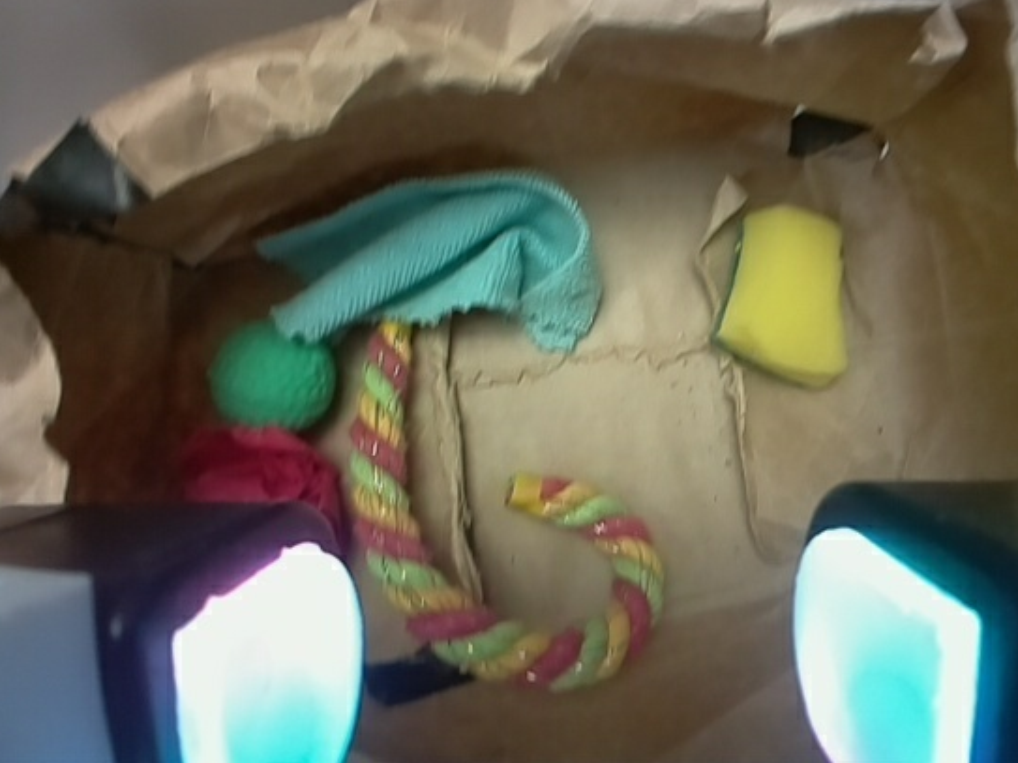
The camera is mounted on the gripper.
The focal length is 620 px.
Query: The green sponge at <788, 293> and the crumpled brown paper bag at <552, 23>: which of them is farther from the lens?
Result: the green sponge
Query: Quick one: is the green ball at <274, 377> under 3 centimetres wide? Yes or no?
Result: no
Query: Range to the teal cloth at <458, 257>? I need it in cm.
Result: 21.9 centimetres
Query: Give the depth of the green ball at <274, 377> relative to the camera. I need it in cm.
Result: 20.0 centimetres
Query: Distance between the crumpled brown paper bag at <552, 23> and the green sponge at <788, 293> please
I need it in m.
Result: 0.122 metres
